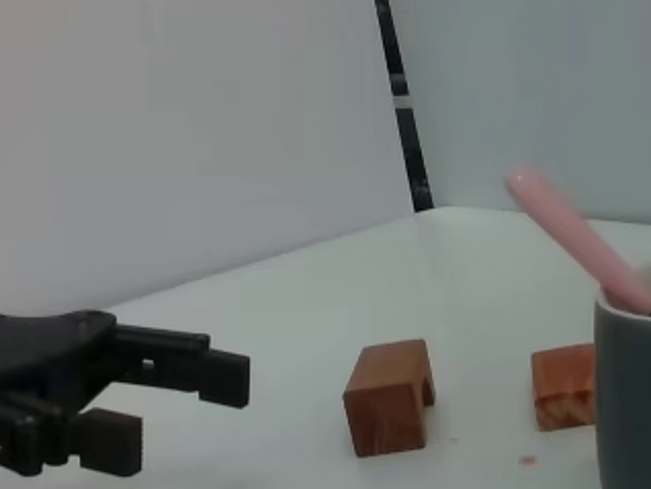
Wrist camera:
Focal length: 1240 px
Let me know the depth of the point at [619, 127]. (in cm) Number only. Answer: 81
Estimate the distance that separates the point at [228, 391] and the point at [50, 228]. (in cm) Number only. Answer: 44
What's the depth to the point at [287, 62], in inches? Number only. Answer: 37
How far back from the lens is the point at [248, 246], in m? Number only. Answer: 0.95
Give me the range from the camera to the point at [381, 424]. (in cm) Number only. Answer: 51
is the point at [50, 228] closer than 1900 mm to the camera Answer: Yes.
